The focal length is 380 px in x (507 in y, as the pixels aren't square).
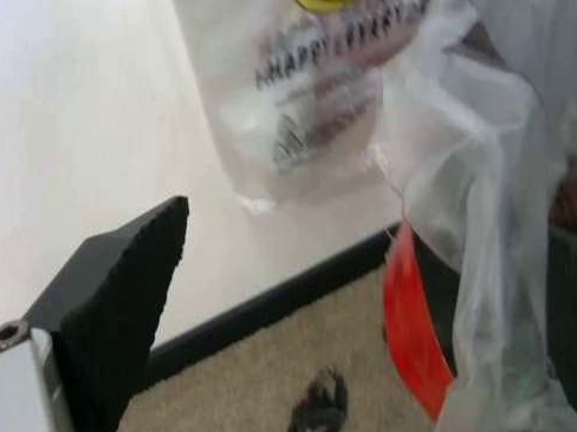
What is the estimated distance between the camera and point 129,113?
404 mm

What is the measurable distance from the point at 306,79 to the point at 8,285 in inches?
14.84

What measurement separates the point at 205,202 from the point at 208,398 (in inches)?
8.53

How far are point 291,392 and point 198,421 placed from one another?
0.427 ft

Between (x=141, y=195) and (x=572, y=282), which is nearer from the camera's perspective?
(x=572, y=282)

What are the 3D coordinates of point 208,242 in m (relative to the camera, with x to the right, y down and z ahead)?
(-0.103, 0.026, 0.503)

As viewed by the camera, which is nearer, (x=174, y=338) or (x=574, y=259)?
(x=574, y=259)

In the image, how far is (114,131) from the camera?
408 mm

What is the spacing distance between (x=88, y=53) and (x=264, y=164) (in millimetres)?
187

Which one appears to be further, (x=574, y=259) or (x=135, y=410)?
(x=135, y=410)

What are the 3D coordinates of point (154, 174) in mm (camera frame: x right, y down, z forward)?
(-151, -36, 440)

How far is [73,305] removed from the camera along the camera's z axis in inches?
3.12

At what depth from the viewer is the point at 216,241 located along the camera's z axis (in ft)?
1.662

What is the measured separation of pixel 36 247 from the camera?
1.431 ft

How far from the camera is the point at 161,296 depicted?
0.357 ft

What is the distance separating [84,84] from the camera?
38.0cm

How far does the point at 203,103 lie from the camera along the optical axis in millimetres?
390

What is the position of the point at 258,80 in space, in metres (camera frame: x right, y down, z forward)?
(-0.030, -0.104, 0.393)

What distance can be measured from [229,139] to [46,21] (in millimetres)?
180

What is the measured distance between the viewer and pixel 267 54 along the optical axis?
386mm

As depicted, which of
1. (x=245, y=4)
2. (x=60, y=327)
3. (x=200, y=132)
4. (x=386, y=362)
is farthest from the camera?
(x=386, y=362)

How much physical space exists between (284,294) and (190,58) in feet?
1.005

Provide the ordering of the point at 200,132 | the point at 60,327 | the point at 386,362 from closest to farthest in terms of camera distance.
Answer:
the point at 60,327 < the point at 200,132 < the point at 386,362
